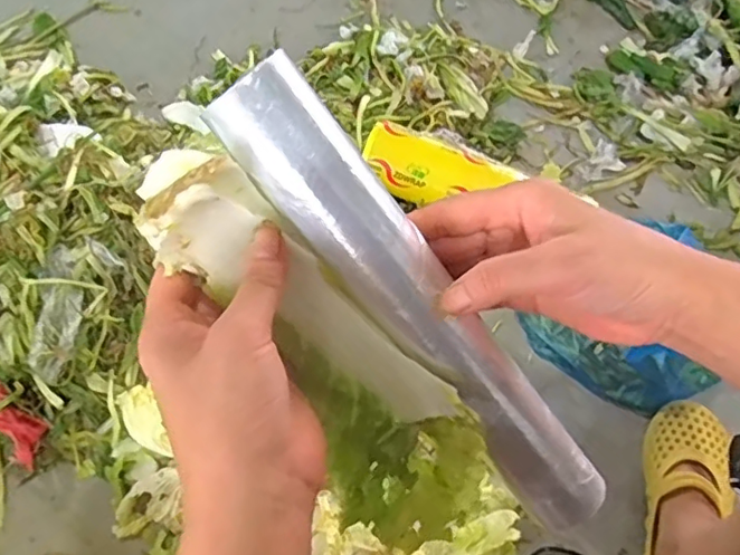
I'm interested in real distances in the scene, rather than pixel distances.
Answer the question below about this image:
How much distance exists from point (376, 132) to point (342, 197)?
2.095ft

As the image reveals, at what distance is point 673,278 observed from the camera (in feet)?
0.91

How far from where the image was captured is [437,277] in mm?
314

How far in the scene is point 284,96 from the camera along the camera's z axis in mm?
271

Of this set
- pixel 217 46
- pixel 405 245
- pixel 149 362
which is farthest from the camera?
pixel 217 46

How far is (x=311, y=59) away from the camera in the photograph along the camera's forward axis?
1.04 m

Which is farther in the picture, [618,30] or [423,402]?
[618,30]

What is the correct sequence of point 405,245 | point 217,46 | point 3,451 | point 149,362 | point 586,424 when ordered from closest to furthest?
point 149,362 < point 405,245 < point 3,451 < point 586,424 < point 217,46

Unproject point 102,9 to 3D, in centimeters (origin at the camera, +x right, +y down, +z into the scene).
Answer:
(-47.9, -48.0, 113.8)

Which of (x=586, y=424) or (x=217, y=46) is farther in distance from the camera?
(x=217, y=46)

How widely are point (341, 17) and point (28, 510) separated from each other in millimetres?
928

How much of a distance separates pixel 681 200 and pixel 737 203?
3.36 inches

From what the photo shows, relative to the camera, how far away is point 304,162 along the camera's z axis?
0.917ft

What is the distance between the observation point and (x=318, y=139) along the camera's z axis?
28.0cm

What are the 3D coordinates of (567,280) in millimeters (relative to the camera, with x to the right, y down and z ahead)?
(86, 1, 276)

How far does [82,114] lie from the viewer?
994 millimetres

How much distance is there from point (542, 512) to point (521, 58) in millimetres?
951

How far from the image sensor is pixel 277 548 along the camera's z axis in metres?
0.23

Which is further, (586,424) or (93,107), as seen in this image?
(93,107)

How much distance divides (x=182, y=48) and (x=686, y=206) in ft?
2.91

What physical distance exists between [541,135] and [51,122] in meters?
0.77

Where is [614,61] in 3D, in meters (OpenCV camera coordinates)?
(0.441, -0.389, 1.142)

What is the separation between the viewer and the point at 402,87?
1.05 metres
